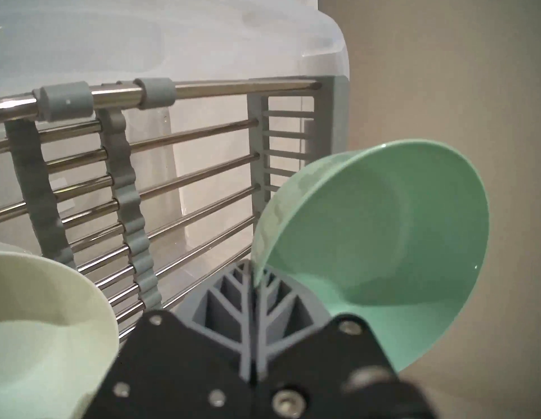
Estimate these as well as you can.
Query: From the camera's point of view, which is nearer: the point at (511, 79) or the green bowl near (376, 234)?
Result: The green bowl near (376, 234).
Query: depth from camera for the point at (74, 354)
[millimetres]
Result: Approximately 134 millimetres.
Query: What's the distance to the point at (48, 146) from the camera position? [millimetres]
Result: Approximately 239 millimetres.
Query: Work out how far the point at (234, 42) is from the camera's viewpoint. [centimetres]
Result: Approximately 41.4 centimetres.
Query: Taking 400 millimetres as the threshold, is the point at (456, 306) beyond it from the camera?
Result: No.
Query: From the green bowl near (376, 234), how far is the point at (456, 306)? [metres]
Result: Approximately 0.067 metres.
